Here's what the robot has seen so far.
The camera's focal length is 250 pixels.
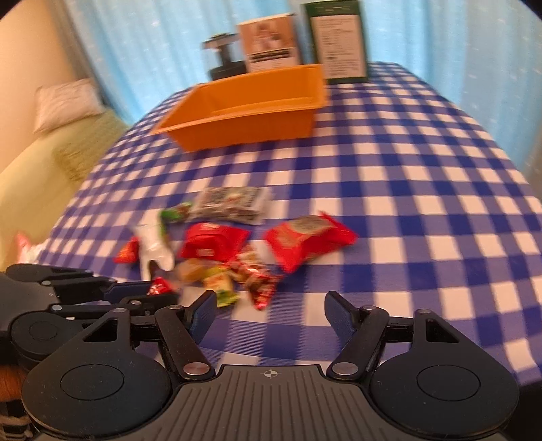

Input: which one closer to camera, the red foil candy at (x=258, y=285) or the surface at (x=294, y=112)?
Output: The red foil candy at (x=258, y=285).
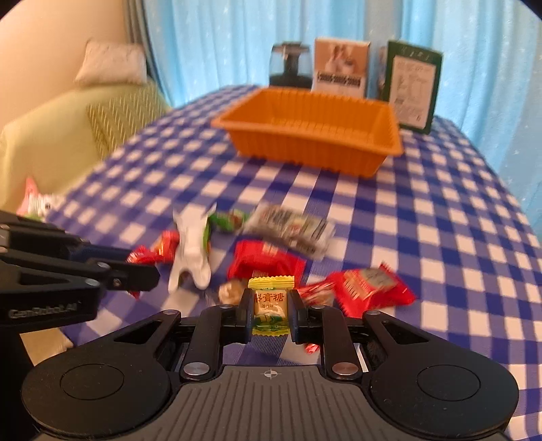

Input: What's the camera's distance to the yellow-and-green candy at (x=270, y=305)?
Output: 129 mm.
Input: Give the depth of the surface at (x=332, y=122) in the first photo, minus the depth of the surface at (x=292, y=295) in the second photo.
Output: 250 mm.
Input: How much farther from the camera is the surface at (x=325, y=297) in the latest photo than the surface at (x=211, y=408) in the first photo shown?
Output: 152 mm.
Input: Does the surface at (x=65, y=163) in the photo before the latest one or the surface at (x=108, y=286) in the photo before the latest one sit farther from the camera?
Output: The surface at (x=65, y=163) in the photo before the latest one.
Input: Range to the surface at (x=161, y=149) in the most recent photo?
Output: 436 mm.
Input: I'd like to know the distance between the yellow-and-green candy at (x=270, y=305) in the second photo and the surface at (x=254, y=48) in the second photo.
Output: 1123 mm.
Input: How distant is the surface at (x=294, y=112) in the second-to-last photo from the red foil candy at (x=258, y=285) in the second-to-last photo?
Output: 231 mm.
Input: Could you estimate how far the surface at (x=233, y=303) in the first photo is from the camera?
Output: 207 mm.
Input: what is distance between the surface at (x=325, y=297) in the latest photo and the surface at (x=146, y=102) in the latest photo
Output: 1363 mm.
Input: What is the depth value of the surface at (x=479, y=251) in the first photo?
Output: 177 mm.
